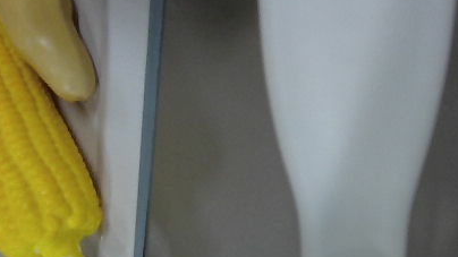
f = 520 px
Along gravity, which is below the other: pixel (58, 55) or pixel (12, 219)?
Pixel (58, 55)
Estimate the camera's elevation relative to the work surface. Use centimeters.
Approximately 16.5 centimetres
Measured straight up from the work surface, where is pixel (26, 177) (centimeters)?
Approximately 3.9 centimetres
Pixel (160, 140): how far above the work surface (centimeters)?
Approximately 0.0 centimetres
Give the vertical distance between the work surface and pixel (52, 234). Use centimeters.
Approximately 3.8 centimetres
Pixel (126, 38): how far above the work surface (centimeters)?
Approximately 0.0 centimetres
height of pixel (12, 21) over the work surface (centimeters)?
Approximately 2.8 centimetres
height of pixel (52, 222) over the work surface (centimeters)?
Approximately 3.7 centimetres
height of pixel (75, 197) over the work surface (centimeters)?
Approximately 2.6 centimetres
